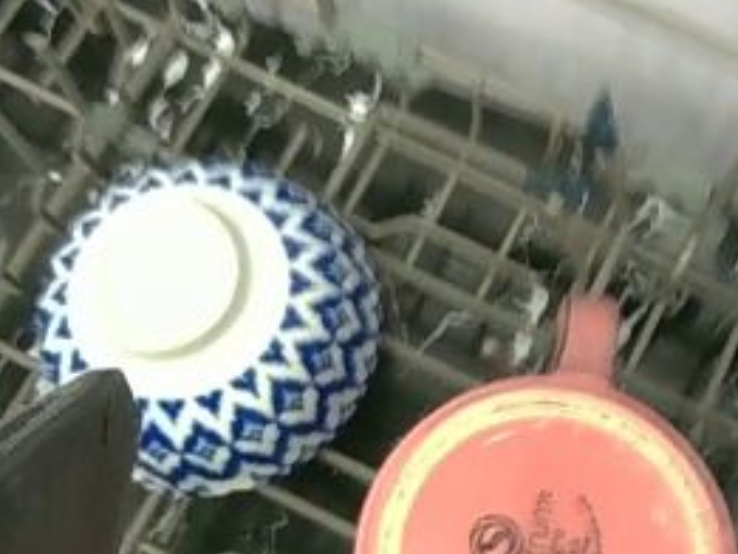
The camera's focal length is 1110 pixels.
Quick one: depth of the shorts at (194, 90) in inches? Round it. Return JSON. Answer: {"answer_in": null}
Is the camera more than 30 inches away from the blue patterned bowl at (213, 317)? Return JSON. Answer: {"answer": false}
